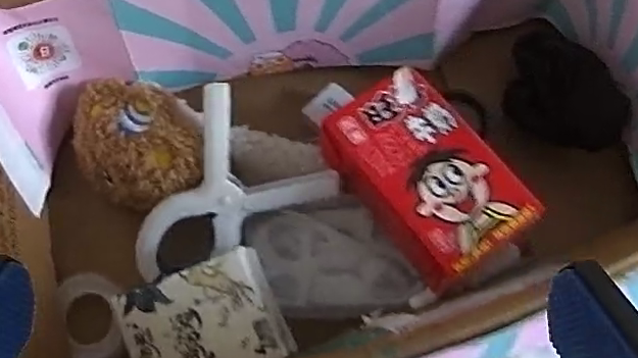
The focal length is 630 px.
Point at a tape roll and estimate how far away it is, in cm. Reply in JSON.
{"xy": [89, 319], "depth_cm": 27.5}
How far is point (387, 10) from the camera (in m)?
0.309
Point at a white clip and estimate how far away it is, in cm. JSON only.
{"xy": [216, 192], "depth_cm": 28.4}
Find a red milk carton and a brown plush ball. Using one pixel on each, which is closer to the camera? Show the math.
Red milk carton: at (431, 182), depth ≈ 25.8 cm
Brown plush ball: at (130, 141), depth ≈ 28.7 cm
Comparison: 25.8 < 28.7
Answer: red milk carton
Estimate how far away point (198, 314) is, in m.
0.252
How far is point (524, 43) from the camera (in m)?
0.330
